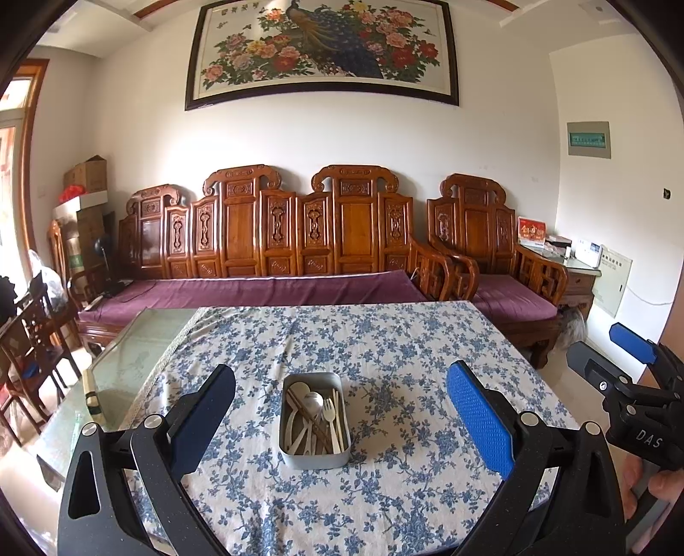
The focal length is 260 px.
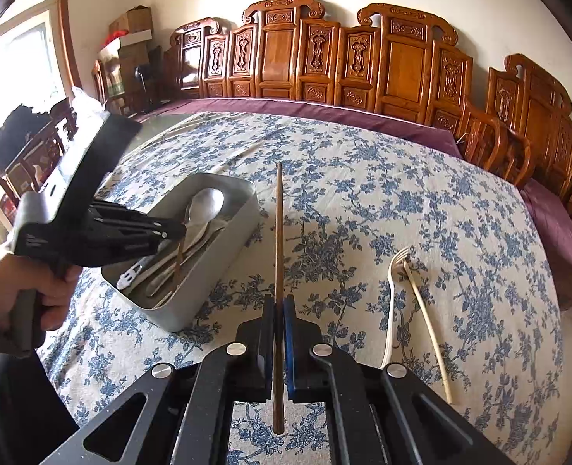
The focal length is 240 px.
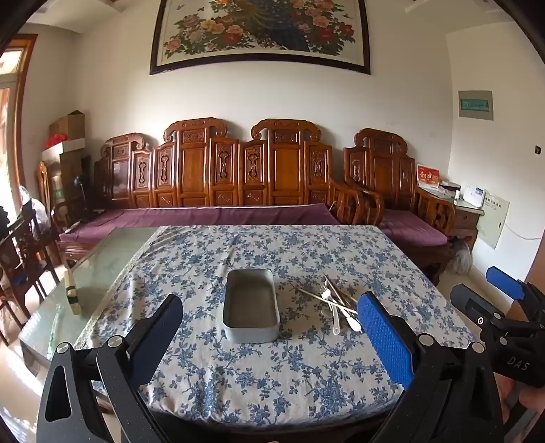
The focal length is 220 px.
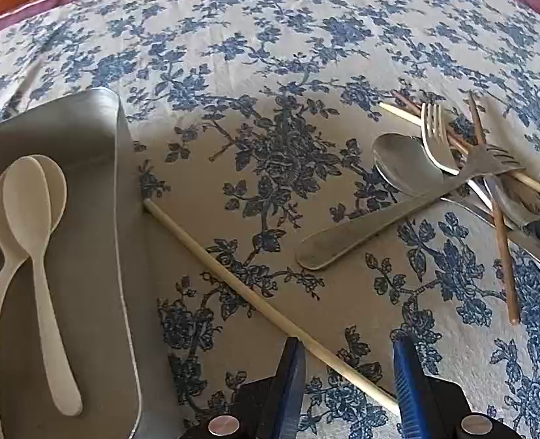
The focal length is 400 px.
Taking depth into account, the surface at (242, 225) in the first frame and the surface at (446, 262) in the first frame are 4 ft apart.
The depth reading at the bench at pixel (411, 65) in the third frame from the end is 3 ft.
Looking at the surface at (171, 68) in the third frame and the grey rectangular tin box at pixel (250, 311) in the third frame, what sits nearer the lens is the grey rectangular tin box at pixel (250, 311) in the third frame.
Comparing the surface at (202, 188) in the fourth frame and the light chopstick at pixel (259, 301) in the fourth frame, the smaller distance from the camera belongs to the light chopstick at pixel (259, 301) in the fourth frame.
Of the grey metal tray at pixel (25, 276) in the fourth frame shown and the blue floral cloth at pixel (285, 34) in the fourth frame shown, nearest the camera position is the grey metal tray.
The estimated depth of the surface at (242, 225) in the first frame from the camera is 5 ft.
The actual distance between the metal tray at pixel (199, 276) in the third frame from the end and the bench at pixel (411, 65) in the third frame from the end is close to 4 ft.
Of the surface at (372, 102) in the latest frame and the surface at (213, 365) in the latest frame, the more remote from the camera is the surface at (372, 102) in the latest frame.
